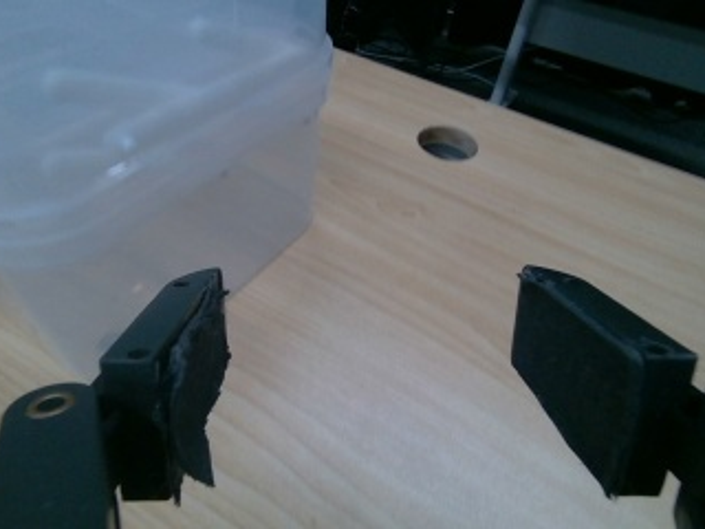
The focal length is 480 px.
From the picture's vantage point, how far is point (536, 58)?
187.5 cm

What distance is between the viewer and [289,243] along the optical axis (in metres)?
0.295

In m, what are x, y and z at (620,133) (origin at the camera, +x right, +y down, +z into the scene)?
(0.897, -0.440, 1.644)

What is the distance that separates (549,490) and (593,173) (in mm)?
258

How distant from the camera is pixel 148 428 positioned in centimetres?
6.6

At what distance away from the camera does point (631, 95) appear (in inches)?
71.60

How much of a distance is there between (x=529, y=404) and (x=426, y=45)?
5.605ft

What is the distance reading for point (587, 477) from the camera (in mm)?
221

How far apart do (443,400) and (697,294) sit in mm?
186

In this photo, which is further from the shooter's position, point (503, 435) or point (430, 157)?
point (430, 157)

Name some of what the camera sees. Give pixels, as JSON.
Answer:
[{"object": "clear box", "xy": [82, 142]}]

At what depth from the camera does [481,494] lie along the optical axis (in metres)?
0.212

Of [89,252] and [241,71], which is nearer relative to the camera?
[89,252]

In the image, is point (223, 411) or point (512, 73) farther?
point (512, 73)

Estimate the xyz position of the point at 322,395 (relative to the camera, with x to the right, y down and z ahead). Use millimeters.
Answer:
(-15, 64, 235)

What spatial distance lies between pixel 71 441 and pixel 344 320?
0.695ft

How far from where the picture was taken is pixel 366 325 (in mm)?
265

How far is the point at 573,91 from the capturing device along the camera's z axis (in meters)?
1.811
